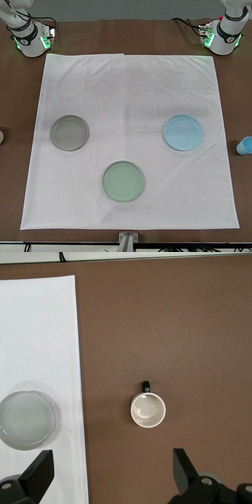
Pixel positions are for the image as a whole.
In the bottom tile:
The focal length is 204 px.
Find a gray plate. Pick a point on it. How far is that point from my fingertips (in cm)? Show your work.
Where the fingertips would meet: pixel (113, 452), depth ≈ 16.4 cm
Gray plate: pixel (25, 419), depth ≈ 62.6 cm
Forward = object depth - fingertip depth = 62.6 - 16.4 = 46.2 cm
Right of the fingertips ≈ -30.3 cm
Down from the fingertips ≈ 6.7 cm
Distance = √(forward² + right² + down²) = √(46.2² + (-30.3)² + 6.7²) = 55.7 cm
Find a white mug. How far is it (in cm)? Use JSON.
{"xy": [148, 410], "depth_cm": 62.8}
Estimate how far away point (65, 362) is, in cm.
62.6
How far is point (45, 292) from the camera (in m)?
0.619
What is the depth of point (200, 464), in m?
0.636
